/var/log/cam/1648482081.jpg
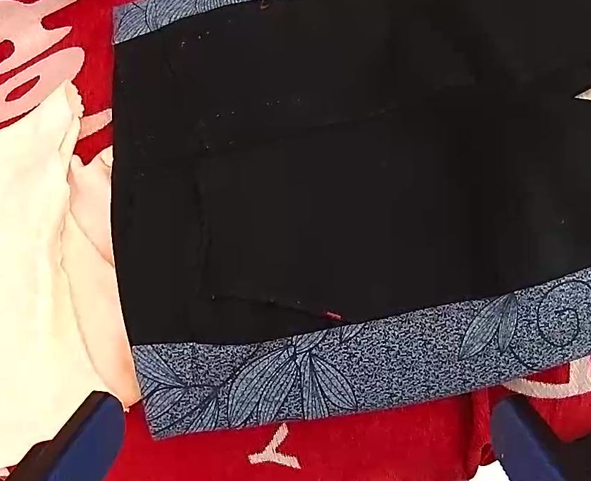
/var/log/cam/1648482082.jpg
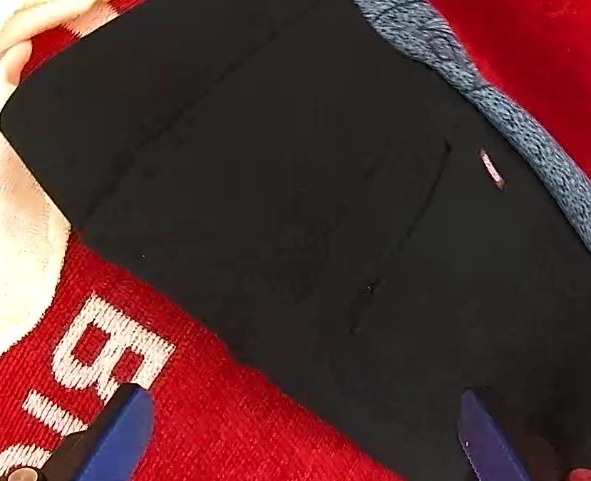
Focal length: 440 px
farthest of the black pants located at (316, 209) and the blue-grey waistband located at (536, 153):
The blue-grey waistband
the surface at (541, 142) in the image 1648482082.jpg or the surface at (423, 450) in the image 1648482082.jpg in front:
The surface at (423, 450) in the image 1648482082.jpg
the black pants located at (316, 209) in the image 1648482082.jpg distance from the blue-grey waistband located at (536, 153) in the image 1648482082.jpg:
13.1 centimetres
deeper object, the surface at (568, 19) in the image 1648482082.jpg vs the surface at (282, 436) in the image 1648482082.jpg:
The surface at (568, 19) in the image 1648482082.jpg
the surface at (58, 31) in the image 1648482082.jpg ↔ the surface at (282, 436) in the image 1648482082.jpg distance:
18.6 centimetres
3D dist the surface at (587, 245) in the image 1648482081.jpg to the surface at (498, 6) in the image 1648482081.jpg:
19.1 centimetres
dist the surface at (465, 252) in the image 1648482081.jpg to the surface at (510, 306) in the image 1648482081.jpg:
4.4 centimetres
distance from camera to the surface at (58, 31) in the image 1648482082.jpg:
15.1 centimetres
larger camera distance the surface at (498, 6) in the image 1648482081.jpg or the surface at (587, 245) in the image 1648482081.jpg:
The surface at (498, 6) in the image 1648482081.jpg
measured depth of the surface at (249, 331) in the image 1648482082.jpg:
14.5 centimetres
